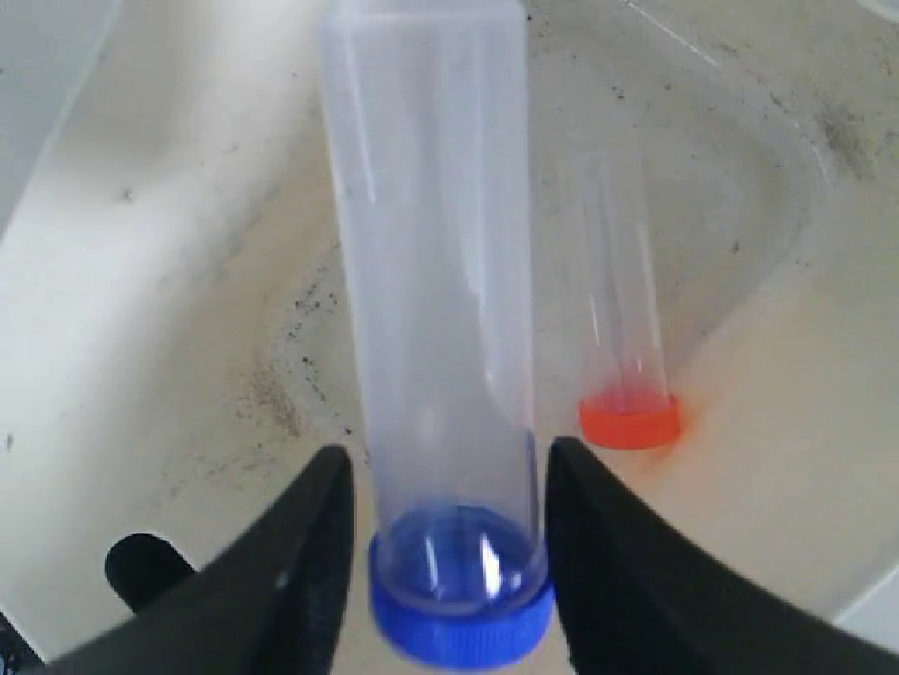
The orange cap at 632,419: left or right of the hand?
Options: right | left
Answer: right
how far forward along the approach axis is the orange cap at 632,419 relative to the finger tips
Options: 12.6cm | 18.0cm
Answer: 12.6cm
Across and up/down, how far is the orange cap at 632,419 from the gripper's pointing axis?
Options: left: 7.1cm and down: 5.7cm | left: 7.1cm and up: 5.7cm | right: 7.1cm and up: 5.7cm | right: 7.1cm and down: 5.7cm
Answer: right: 7.1cm and down: 5.7cm
